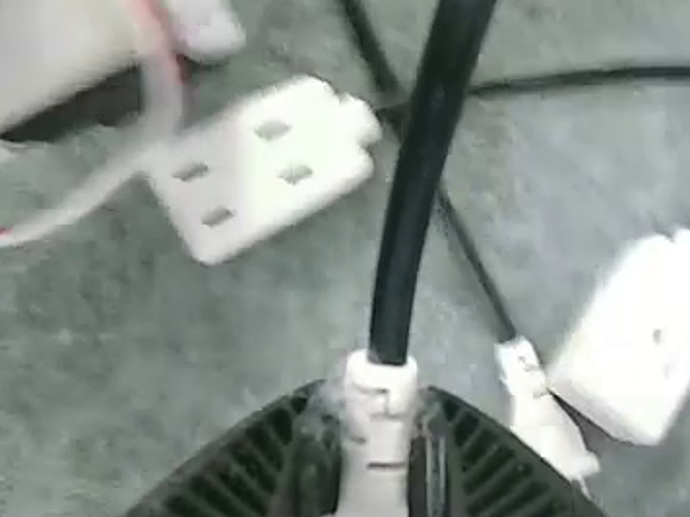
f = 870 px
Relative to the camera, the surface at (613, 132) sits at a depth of 24 cm.
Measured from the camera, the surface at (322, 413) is 12 cm away.
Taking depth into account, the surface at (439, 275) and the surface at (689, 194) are 8 cm apart.
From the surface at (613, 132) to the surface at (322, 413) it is 16 cm.
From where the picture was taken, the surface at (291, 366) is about 24 cm away.
